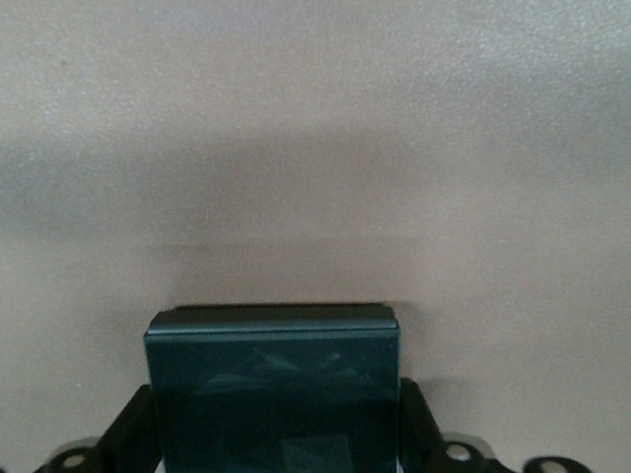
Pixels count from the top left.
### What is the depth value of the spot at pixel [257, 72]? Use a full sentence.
The spot at pixel [257, 72] has a depth from the camera of 12.5 centimeters.

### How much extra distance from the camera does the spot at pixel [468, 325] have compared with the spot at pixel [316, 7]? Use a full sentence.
The extra depth of the spot at pixel [468, 325] over the spot at pixel [316, 7] is 2.2 centimeters.

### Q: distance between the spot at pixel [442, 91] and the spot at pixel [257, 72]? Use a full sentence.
As the crow flies, the spot at pixel [442, 91] to the spot at pixel [257, 72] is 4.9 centimeters.

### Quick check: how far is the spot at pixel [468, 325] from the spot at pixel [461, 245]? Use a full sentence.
The Euclidean distance from the spot at pixel [468, 325] to the spot at pixel [461, 245] measures 2.5 centimeters.

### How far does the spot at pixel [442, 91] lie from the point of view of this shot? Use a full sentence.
The scene depth at the spot at pixel [442, 91] is 12.5 centimeters.

